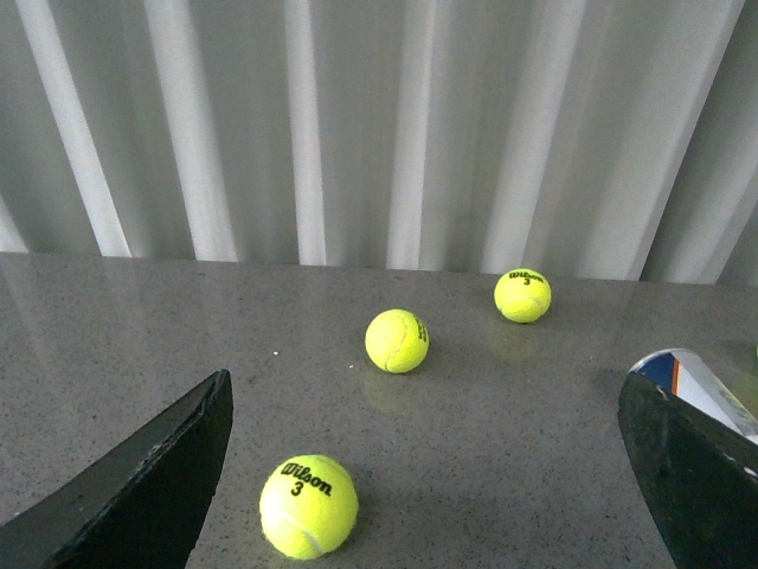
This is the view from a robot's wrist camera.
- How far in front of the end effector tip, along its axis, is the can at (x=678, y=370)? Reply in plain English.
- In the gripper's forward direction, the gap from the tips to the can at (x=678, y=370) measures 0.230 metres.
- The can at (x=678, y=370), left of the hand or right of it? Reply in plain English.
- Horizontally, the can at (x=678, y=370) is offset from the gripper to the right.
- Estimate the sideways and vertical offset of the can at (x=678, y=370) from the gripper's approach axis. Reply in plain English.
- The sideways and vertical offset from the gripper's axis to the can at (x=678, y=370) is 0.243 metres right and 0.185 metres down.
